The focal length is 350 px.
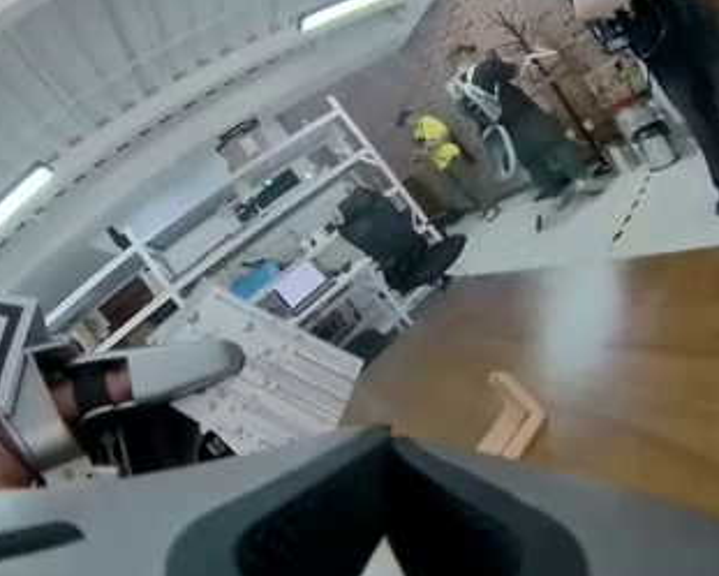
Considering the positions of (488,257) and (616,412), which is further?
(488,257)

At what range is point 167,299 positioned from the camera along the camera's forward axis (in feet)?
7.828

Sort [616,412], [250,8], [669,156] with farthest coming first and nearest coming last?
[250,8] > [669,156] > [616,412]

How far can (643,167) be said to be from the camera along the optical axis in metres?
2.031

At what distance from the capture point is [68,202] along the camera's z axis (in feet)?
8.453

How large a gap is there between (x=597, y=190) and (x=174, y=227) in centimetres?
329.5

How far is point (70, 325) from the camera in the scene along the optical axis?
8.050 feet

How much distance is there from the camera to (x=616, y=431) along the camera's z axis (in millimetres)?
238

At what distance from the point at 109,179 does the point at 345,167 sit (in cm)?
210.7

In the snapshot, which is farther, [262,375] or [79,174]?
[79,174]

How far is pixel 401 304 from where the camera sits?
2.408 m

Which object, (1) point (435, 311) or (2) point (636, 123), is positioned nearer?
(1) point (435, 311)

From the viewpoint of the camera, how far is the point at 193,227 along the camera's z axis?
9.110ft

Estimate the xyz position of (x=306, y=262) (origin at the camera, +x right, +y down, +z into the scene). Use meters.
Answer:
(-0.378, -0.177, 2.468)

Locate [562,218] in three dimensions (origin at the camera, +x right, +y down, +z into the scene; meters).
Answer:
(1.590, -0.520, 2.433)

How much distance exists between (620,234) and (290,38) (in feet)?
10.432

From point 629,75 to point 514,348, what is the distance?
2.695m

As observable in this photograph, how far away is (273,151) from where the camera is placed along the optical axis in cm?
253.8

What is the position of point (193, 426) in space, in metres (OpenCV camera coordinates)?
(-0.115, 0.097, 0.229)

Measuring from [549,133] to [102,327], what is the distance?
402.7 cm

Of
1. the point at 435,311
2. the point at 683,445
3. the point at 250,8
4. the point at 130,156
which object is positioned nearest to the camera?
the point at 683,445

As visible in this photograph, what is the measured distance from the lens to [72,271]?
10.338 ft

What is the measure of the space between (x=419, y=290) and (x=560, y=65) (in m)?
2.432
